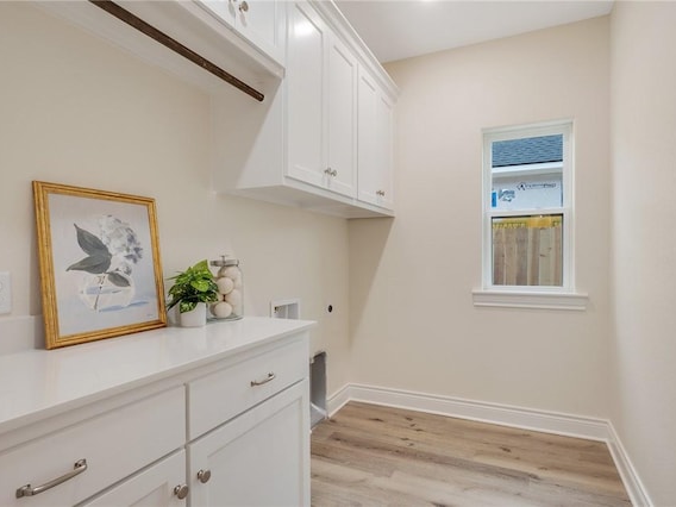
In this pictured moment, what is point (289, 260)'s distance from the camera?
2356 millimetres

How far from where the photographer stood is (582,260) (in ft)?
8.13

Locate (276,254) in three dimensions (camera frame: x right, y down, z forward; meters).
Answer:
(-0.34, 0.00, 2.23)

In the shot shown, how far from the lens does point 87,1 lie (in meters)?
1.16

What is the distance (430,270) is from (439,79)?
1.41m

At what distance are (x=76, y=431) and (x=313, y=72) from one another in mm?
1704

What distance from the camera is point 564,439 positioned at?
8.02ft

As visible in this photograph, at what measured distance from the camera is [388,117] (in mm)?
2884

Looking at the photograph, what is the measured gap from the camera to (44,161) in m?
1.19

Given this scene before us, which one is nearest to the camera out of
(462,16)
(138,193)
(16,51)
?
(16,51)

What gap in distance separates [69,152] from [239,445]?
3.44 ft

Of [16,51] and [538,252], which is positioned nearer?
[16,51]

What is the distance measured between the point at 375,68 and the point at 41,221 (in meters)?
2.12

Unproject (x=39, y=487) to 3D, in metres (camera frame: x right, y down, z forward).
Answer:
(-0.53, 0.42, 0.72)

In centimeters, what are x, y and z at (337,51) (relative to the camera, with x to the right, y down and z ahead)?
(0, -109, 213)

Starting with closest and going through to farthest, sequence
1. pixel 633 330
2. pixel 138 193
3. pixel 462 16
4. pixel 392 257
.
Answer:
1. pixel 138 193
2. pixel 633 330
3. pixel 462 16
4. pixel 392 257

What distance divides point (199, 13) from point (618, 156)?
7.37 feet

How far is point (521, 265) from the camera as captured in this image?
2.73 m

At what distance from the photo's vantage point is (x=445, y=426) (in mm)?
2641

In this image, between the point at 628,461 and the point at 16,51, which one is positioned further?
the point at 628,461

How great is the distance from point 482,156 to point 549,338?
1320 millimetres

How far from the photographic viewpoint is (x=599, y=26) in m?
2.43

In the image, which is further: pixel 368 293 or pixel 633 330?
pixel 368 293
